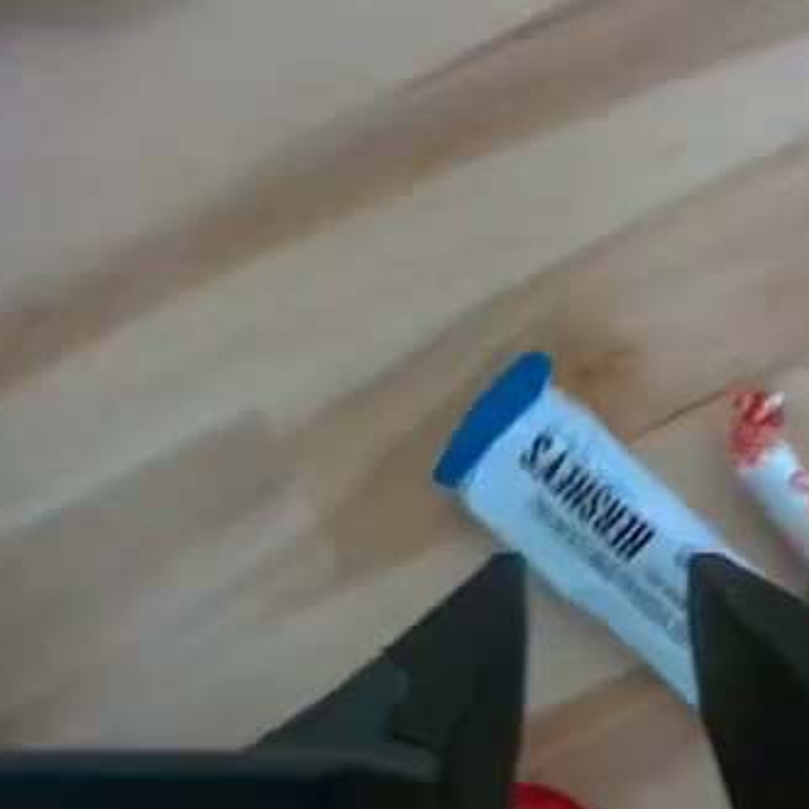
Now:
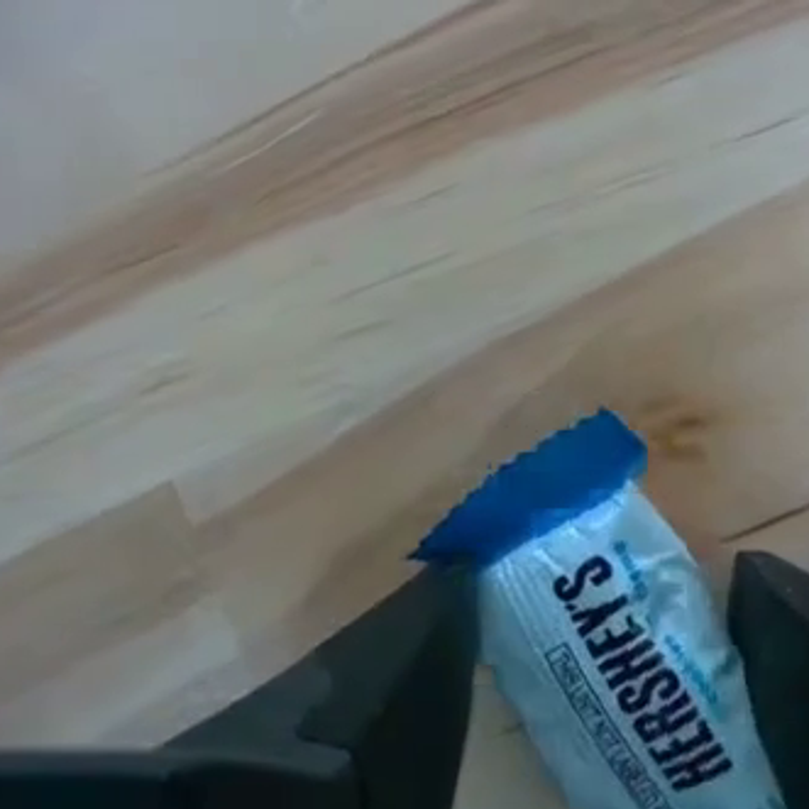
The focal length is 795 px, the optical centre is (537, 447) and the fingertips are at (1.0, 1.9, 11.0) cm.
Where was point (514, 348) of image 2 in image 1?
[496, 305]
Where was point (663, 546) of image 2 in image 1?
[605, 433]
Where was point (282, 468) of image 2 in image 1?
[339, 393]
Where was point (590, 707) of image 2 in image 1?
[562, 528]
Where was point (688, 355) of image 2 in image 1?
[615, 309]
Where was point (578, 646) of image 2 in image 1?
[544, 492]
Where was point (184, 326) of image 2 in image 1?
[258, 295]
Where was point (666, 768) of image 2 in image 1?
[617, 549]
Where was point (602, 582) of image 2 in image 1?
[550, 446]
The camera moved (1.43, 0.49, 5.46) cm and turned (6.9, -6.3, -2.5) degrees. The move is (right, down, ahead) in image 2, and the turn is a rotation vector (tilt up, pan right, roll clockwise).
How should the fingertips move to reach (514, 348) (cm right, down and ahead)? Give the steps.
In image 1: (496, 305)
Lens distortion: small
With the camera's turn undone = (496, 305) rotated by (-6.9, 6.3, 2.5) degrees = (588, 402)
Parallax in x = 588 - 514 = 74 px
Pixels from centre = 588 - 537 = 51 px
Depth = (focal length · move right - pixels from centre · move ahead) / parallax = (795 · 1.43 - 51 · 5.46) / 74 = (1136.85 - 278.46) / 74 = 858.39 / 74 = 11.6 cm
Right of the camera = (x - centre x) · depth / focal length = (514 - 537) · 11.6 / 795 = -0.3 cm
Down from the camera = (y - centre y) · depth / focal length = (348 - 447) · 11.6 / 795 = -1.4 cm
Offset = (right, down, depth) - fingertips = (-0.3, -1.4, 11.6) - (1.0, 1.9, 11.0) = (-1.3, -3.3, 0.6) cm
Between the fingers? no
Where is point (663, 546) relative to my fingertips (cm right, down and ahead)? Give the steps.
In image 1: (605, 433)
Lens distortion: small
With the camera's turn undone = (605, 433) rotated by (-6.9, 6.3, 2.5) degrees = (693, 535)
Parallax in x = 693 - 663 = 30 px
Pixels from centre = 693 - 537 = 156 px
Depth = (focal length · move right - pixels from centre · move ahead) / parallax = (795 · 1.43 - 156 · 5.46) / 30 = (1136.85 - 851.76) / 30 = 285.09 / 30 = 9.5 cm
Right of the camera = (x - centre x) · depth / focal length = (663 - 537) · 9.5 / 795 = 1.5 cm
Down from the camera = (y - centre y) · depth / focal length = (546 - 447) · 9.5 / 795 = 1.2 cm
Offset = (right, down, depth) - fingertips = (1.5, 1.2, 9.5) - (1.0, 1.9, 11.0) = (0.5, -0.7, -1.5) cm
Between the fingers? maybe
